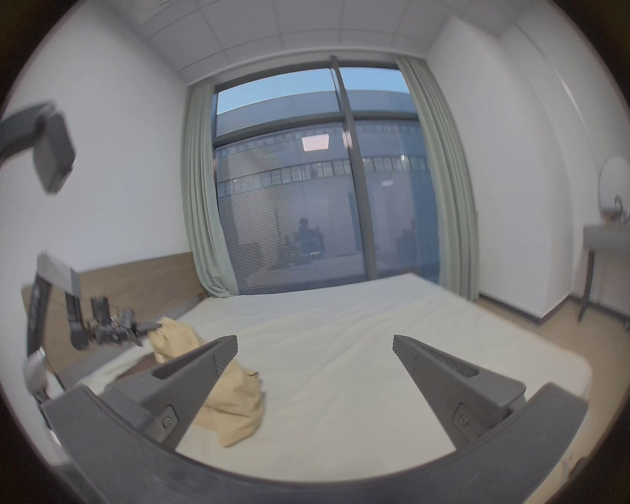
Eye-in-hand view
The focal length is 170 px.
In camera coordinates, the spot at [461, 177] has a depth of 1.17 m.
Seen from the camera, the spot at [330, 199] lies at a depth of 1.53 m.
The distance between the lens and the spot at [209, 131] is 1.31 m.
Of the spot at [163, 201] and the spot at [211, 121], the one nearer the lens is the spot at [163, 201].
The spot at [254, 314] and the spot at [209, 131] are 1.76 m apart.
